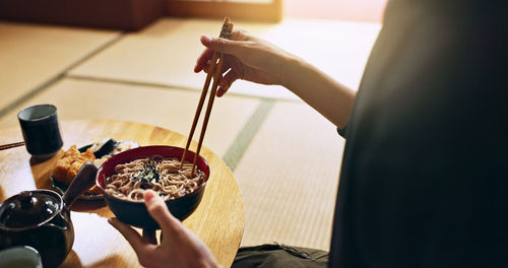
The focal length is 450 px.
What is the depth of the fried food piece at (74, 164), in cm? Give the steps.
Edges: (55, 181), (90, 148)
Actual span ≈ 12.2 cm
Span in pixels = √((90 - 55)² + (181 - 148)²) = 48 px
Distance = focal length × actual span / span in pixels = 450 × 12.2 / 48 = 114.4 cm
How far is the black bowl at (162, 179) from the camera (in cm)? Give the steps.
Edges: (96, 178), (209, 178)
Actual span ≈ 20.8 cm
Span in pixels = 209 - 96 = 113 px
Distance = focal length × actual span / span in pixels = 450 × 20.8 / 113 = 82.8 cm
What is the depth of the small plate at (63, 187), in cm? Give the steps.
Edges: (52, 186), (102, 195)
Actual span ≈ 12.9 cm
Span in pixels = √((102 - 52)² + (195 - 186)²) = 51 px
Distance = focal length × actual span / span in pixels = 450 × 12.9 / 51 = 113.8 cm
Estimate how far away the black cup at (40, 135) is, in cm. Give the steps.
Edges: (34, 105), (46, 158)
Actual span ≈ 15.3 cm
Span in pixels = √((46 - 34)² + (158 - 105)²) = 54 px
Distance = focal length × actual span / span in pixels = 450 × 15.3 / 54 = 127.5 cm
